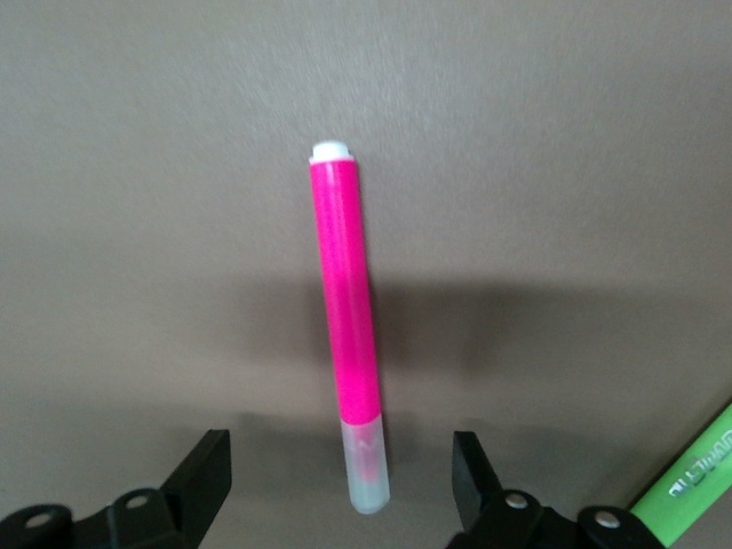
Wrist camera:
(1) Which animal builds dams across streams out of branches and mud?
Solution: The beaver
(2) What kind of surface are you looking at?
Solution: A plain, smooth grey surface
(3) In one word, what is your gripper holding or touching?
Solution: Nothing
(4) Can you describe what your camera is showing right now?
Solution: A bright pink marker with a translucent cap lies on a plain grey surface between two black gripper fingers, with part of a green object at the lower right.
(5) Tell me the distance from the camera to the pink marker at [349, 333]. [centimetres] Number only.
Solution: 15.0
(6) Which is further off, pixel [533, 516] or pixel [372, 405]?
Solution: pixel [372, 405]
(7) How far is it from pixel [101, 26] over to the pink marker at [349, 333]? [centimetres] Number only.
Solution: 13.4
